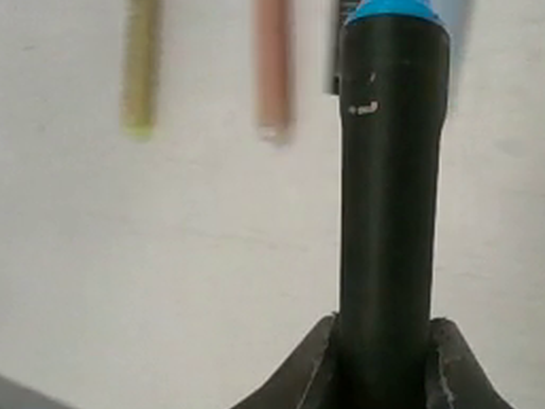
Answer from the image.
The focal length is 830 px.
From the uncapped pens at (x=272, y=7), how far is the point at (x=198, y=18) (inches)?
roughly 2.2in

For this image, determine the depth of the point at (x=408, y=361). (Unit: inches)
roughly 4.7in

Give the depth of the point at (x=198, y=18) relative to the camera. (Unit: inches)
roughly 14.0in

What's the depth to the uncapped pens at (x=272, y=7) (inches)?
roughly 12.2in

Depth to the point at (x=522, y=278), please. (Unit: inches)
roughly 9.2in

